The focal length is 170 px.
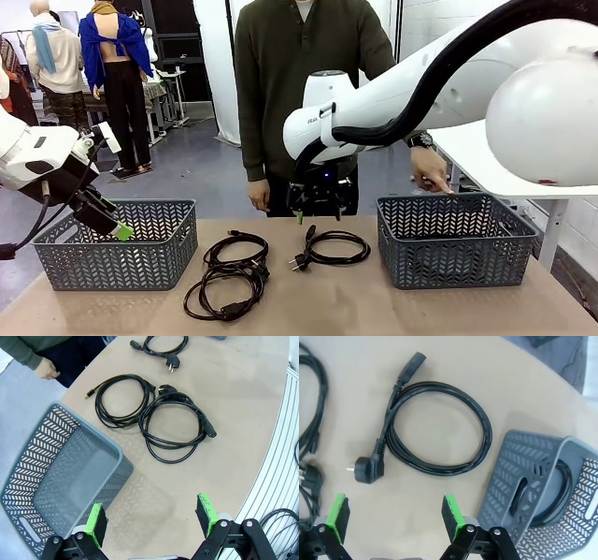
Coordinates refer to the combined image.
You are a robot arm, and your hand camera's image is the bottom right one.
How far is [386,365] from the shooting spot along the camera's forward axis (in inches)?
8.19

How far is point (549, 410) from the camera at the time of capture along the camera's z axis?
278 mm

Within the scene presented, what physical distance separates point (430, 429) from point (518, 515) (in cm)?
17.2

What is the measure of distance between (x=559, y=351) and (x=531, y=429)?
155.3cm

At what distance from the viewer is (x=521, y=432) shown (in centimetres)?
24.6

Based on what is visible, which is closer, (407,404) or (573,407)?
(407,404)

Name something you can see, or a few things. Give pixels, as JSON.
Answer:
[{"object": "lone cable", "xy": [435, 468]}]

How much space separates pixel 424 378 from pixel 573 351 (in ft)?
6.222

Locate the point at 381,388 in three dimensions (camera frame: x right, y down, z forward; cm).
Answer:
(-9.5, -8.9, 21.5)

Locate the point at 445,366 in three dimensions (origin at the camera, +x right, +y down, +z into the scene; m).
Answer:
(-0.004, -0.123, 0.225)

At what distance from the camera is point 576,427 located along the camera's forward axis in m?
0.307

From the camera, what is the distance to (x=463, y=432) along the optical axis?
0.254 m

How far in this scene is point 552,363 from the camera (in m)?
1.167

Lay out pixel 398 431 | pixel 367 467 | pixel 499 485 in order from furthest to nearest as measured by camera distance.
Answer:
pixel 499 485 → pixel 398 431 → pixel 367 467

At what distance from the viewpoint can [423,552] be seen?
0.976 ft

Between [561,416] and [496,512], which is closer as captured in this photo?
[496,512]

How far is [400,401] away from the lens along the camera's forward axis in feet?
0.715

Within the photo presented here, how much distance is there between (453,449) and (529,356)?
8.46 inches
